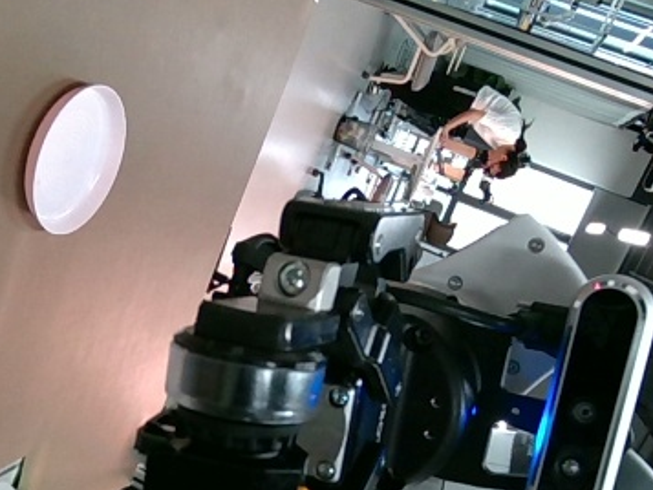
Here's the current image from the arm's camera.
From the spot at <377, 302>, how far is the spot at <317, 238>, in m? 0.031
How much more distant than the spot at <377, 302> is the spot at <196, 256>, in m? 1.133
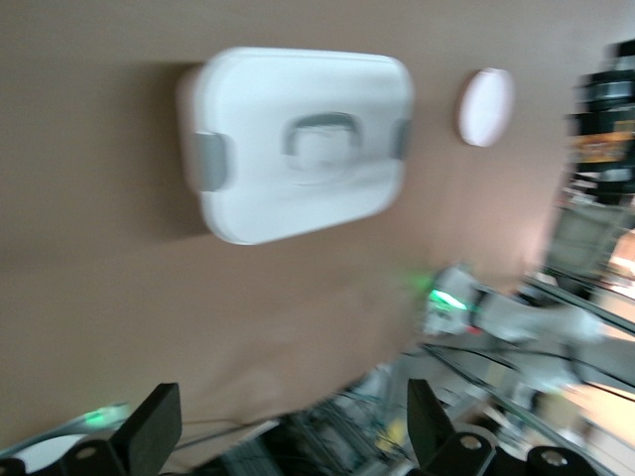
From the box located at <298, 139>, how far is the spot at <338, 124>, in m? 0.068
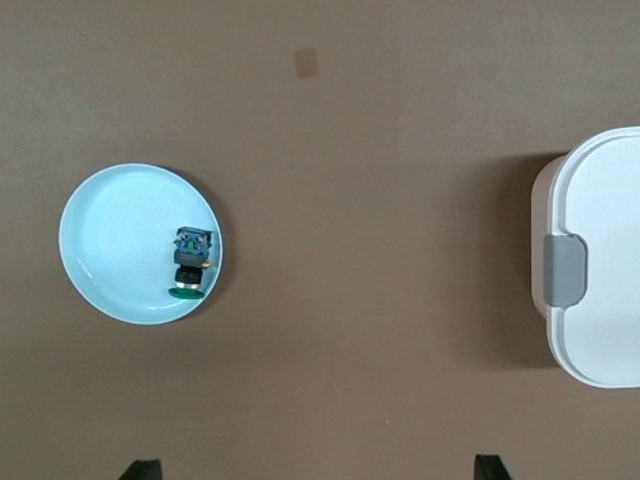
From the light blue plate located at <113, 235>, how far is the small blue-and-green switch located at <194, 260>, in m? 0.109
